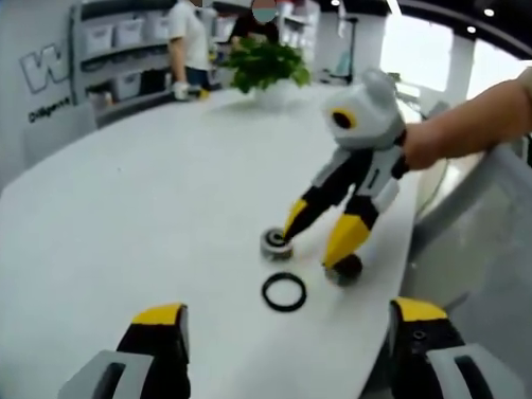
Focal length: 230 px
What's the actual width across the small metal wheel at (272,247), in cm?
3.6 centimetres
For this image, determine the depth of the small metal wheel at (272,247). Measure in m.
0.256 metres
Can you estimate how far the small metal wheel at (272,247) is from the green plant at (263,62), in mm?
726 millimetres
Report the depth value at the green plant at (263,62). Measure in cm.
71.4 centimetres
